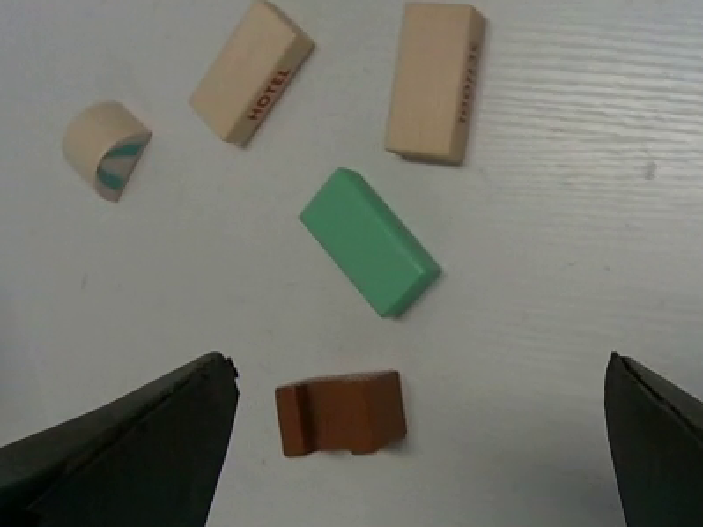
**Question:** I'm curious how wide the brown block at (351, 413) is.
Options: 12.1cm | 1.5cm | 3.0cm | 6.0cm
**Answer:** 3.0cm

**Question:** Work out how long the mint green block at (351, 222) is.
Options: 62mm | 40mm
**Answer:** 62mm

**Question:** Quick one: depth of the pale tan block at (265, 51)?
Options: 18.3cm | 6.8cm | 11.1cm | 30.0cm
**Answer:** 30.0cm

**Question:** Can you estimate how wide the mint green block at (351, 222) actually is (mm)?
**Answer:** 32mm.

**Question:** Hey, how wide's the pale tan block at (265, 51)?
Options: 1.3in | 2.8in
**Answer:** 1.3in

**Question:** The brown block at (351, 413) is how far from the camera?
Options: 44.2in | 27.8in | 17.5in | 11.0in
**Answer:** 11.0in

